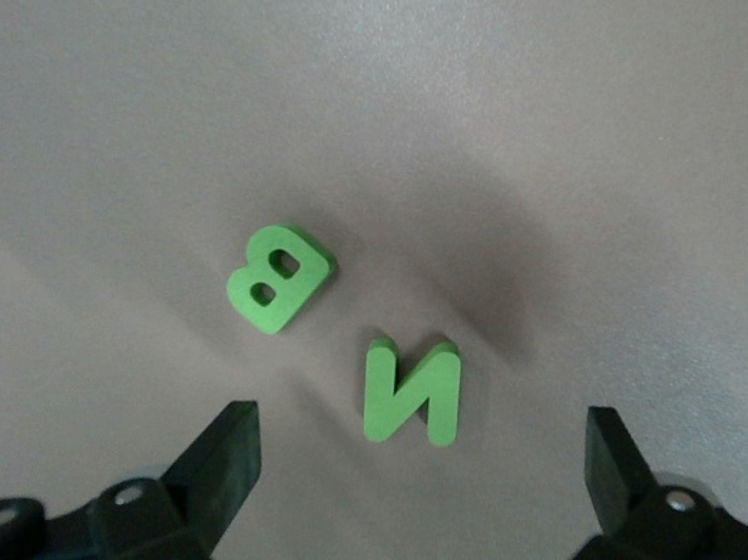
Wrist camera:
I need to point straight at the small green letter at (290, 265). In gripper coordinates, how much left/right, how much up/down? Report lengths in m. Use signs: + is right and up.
[-0.044, 0.047]
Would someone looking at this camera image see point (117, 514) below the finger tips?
yes
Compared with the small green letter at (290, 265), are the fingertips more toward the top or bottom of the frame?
bottom
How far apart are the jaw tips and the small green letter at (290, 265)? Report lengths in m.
0.067
